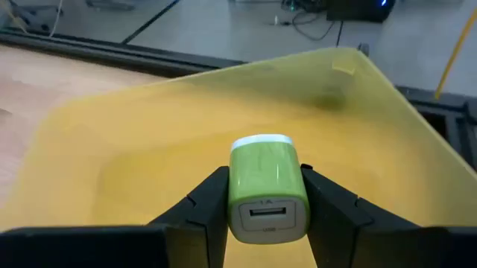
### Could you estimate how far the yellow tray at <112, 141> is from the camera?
It's about 224 mm away.

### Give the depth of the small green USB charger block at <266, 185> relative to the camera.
81 mm, roughly.

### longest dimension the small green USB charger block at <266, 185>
It's about 42 mm long.

